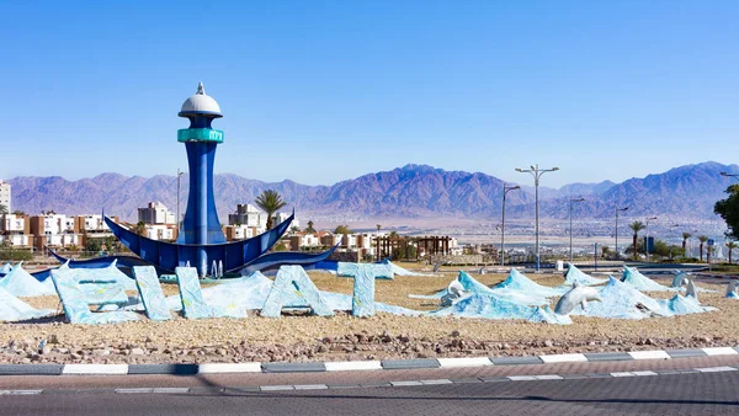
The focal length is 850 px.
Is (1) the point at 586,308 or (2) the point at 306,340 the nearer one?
(2) the point at 306,340

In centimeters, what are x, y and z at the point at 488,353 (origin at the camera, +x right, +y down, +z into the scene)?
(184, 225, 1320)

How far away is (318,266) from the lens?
138 ft

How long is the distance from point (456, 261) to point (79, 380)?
5792 centimetres

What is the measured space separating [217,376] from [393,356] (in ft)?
9.17

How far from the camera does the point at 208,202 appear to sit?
38.2m

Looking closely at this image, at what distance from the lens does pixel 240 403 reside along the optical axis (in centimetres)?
957

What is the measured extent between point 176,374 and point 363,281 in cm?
718

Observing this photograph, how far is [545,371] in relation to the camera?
12.1 m

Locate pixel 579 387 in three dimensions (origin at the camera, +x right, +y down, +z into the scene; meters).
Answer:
(2.67, 2.28, 10.88)

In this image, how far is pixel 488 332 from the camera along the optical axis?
15797 millimetres

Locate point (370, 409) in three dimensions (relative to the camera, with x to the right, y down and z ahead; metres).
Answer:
(0.01, 2.21, 9.37)

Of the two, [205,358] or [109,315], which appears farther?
[109,315]

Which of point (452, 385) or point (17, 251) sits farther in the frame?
point (17, 251)

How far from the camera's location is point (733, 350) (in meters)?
14.1

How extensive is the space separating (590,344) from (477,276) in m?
30.7

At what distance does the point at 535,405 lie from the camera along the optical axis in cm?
964

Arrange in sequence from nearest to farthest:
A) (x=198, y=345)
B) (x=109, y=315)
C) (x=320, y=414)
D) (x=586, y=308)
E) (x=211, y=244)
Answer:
(x=320, y=414)
(x=198, y=345)
(x=109, y=315)
(x=586, y=308)
(x=211, y=244)

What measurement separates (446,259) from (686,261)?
2284cm

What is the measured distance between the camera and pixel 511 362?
41.3 feet

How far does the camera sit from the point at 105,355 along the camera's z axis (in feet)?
39.6

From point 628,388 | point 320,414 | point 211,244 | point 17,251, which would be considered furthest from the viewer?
point 17,251

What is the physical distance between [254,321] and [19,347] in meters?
4.82
